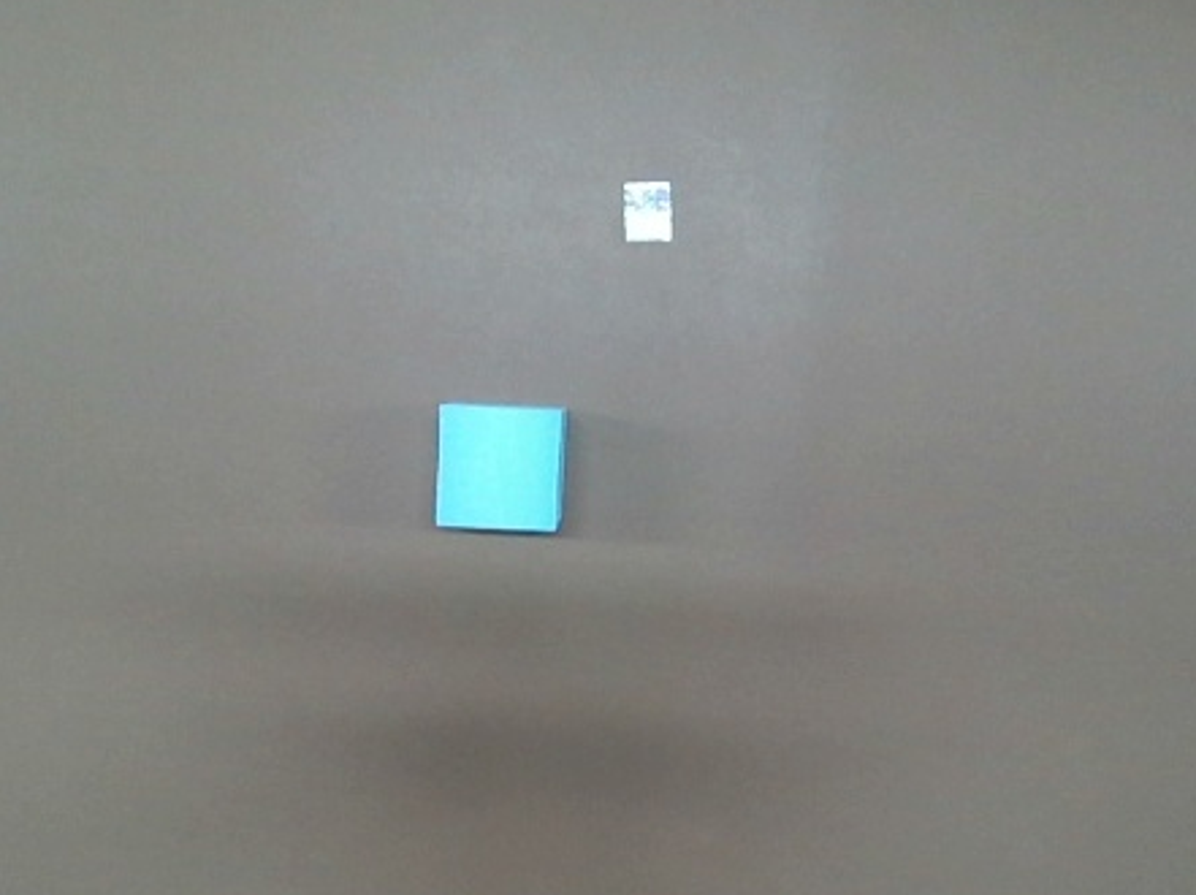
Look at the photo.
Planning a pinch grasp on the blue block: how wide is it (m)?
approx. 0.062m
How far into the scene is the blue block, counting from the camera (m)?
approx. 0.525m
